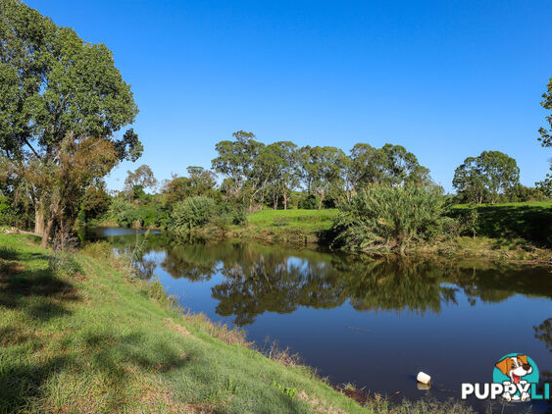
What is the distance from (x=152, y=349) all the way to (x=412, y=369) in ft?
21.0

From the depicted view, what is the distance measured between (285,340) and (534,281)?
1447cm

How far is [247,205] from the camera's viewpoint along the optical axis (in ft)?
212

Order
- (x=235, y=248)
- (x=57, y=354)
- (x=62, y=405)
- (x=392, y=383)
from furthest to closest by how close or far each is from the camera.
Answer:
(x=235, y=248), (x=392, y=383), (x=57, y=354), (x=62, y=405)

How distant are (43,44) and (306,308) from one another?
22287 mm

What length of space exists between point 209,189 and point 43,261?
2104 inches

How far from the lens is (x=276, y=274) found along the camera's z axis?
2085 centimetres

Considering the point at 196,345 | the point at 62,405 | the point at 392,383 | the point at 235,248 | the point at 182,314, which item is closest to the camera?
the point at 62,405

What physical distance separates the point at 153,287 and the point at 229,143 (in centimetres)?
5404

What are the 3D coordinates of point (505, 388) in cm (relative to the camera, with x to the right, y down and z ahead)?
(511, 405, 743)

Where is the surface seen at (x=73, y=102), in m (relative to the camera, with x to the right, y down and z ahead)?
(-12.32, -6.34, 19.96)

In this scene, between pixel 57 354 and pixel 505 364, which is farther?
pixel 505 364

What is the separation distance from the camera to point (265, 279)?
1950cm

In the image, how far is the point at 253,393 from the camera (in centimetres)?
470

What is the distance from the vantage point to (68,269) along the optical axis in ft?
33.0

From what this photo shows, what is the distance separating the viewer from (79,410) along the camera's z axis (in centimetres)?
340

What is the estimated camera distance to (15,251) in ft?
38.8

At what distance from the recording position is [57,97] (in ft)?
62.7

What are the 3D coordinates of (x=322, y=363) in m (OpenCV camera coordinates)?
(1.22, 4.13, 8.77)

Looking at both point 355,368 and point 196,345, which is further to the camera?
point 355,368

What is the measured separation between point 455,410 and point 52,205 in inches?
739

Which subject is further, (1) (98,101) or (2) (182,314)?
(1) (98,101)

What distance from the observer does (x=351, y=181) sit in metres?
63.7
